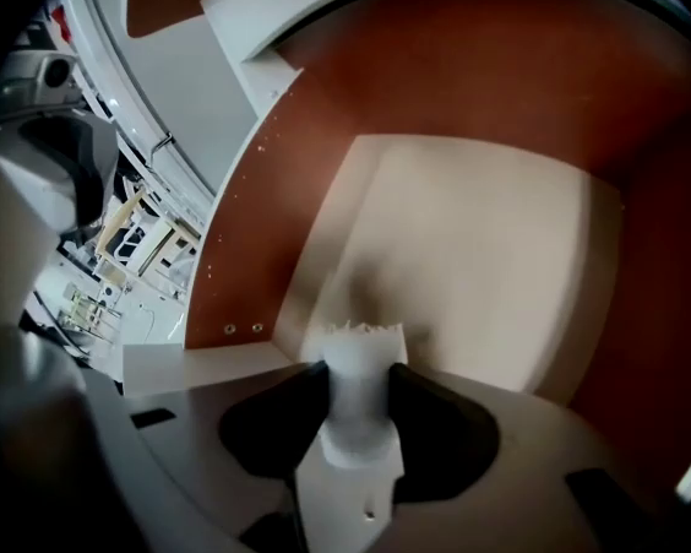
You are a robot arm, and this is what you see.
From where the picture was taken, pixel (397, 281) is about 5.6 inches away.
Between pixel (297, 323) and pixel (445, 180), the lens is nearest to pixel (445, 180).
Between pixel (381, 437) and pixel (282, 354), the one that comes first in depth is pixel (381, 437).
Checking pixel (338, 206) against pixel (218, 200), the one with less depth is pixel (218, 200).
Taking depth into account, pixel (218, 200) and pixel (397, 281) are 5.8 inches apart.
The direct distance between pixel (297, 323) and pixel (445, 180) works out to 7.7 inches.
